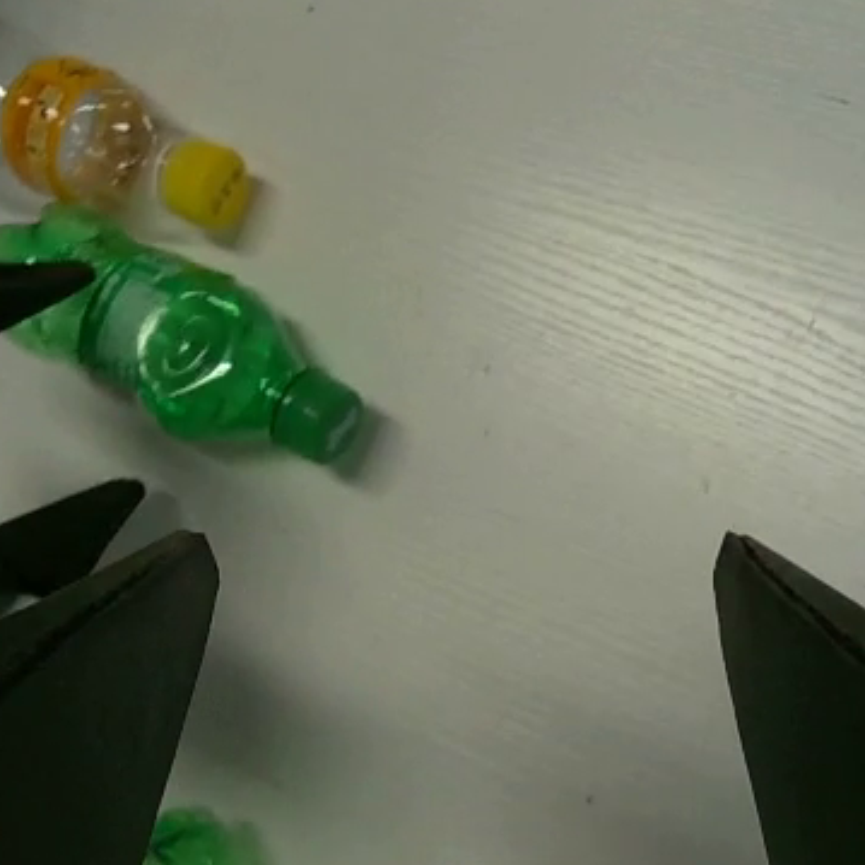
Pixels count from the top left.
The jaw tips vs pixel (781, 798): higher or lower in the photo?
higher

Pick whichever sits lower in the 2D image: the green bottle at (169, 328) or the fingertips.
the fingertips

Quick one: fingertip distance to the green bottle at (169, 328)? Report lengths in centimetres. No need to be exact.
22

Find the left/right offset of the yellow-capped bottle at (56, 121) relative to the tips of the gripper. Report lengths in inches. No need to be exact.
7 to the left

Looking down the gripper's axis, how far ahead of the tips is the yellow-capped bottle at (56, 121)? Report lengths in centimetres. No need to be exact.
24

